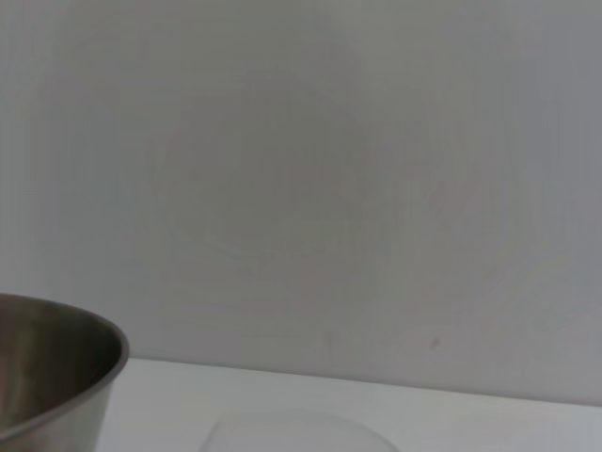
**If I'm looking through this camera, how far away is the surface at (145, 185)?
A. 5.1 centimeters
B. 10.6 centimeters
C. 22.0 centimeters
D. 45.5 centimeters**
D

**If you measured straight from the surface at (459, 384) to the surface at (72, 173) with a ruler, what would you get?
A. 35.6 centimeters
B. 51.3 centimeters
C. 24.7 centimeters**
A

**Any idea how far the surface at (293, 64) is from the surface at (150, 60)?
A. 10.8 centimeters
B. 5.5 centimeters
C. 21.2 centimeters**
A

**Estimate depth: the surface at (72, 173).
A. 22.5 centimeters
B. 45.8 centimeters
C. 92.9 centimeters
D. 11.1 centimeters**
B

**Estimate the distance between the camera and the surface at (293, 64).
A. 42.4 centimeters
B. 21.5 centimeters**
A

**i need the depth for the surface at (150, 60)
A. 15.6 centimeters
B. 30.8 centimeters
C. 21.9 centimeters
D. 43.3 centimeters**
D

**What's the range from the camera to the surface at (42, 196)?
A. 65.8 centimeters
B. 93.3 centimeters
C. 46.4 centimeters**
C

